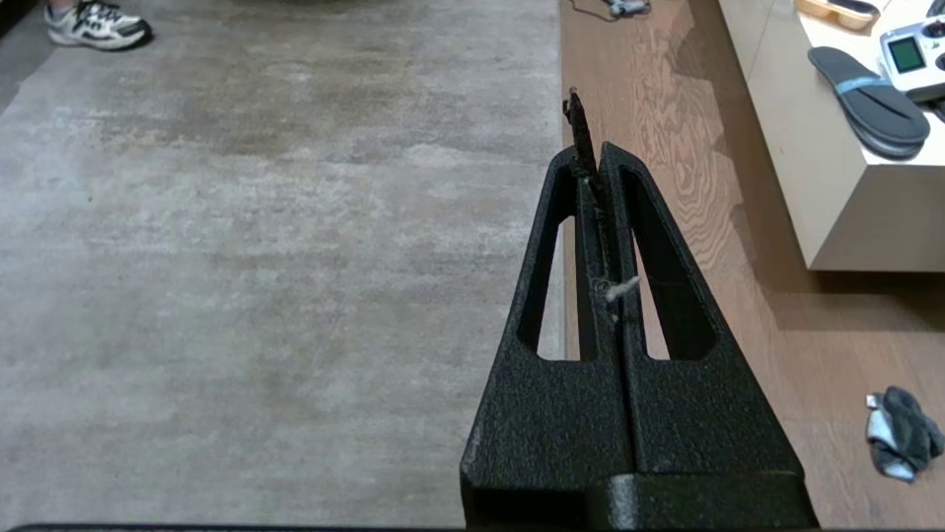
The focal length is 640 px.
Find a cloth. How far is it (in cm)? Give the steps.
Pixel: (904, 432)
Endpoints: (871, 453), (923, 412)
Apparent size = sqrt((923 - 871)**2 + (453 - 412)**2) = 66 px
Physical size ~ 11.3 cm
Depth = focal length * physical size / apparent size = 640 * 11.3 / 66 = 109.6 cm
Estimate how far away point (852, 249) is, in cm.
118.2
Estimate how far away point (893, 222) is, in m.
1.13
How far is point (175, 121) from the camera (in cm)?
161.2
